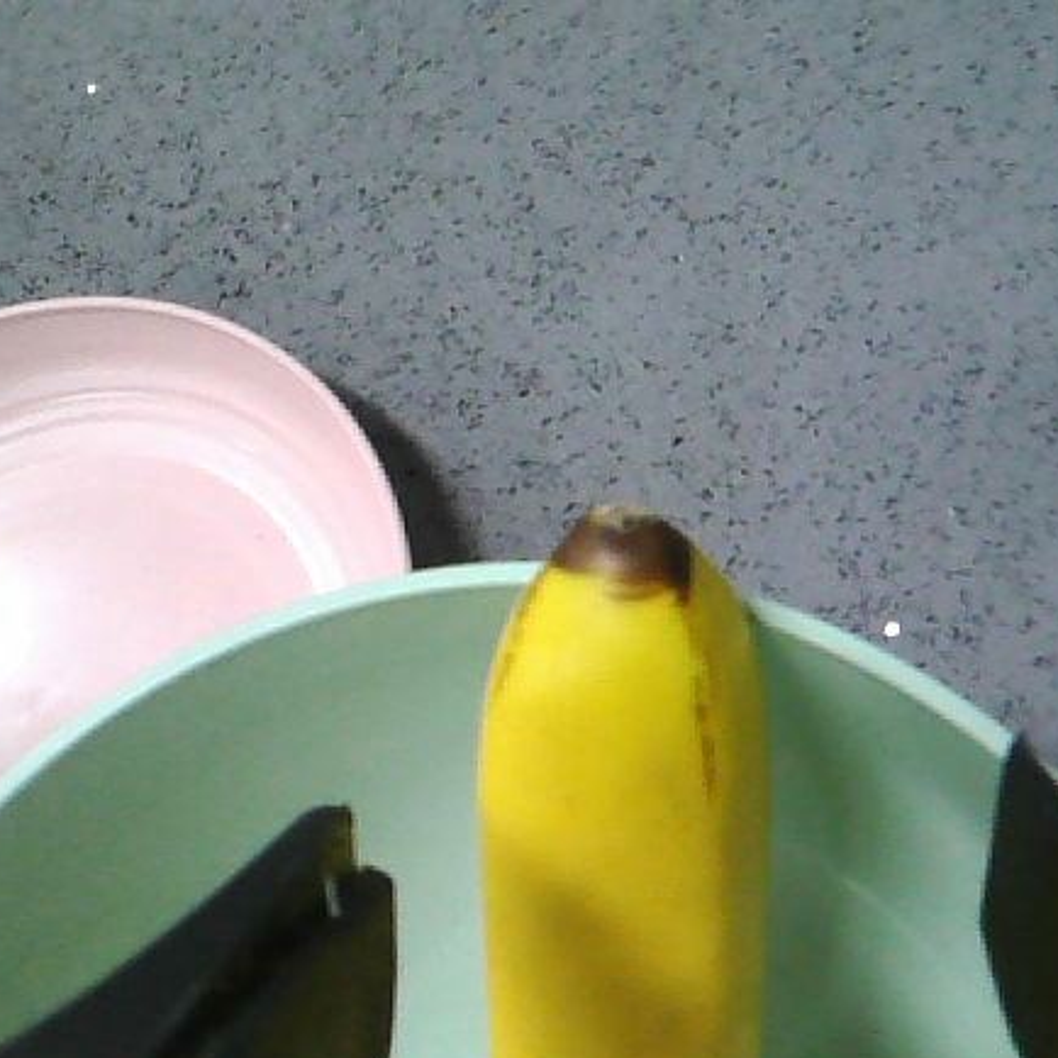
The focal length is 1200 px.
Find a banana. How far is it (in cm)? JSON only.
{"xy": [622, 744], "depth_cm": 13.8}
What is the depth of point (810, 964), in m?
0.205
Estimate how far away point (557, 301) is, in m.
0.307
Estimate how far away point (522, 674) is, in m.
0.141
